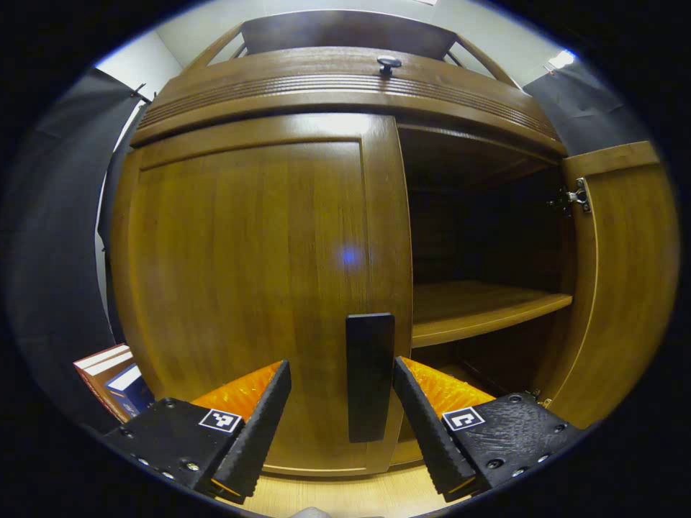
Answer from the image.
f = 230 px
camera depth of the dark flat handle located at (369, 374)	14 cm.
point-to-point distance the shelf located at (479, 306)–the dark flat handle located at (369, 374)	17 cm.
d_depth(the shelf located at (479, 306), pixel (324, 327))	8 cm.
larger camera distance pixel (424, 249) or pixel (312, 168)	Pixel (424, 249).
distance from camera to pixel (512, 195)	30 cm.
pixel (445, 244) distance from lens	51 cm.
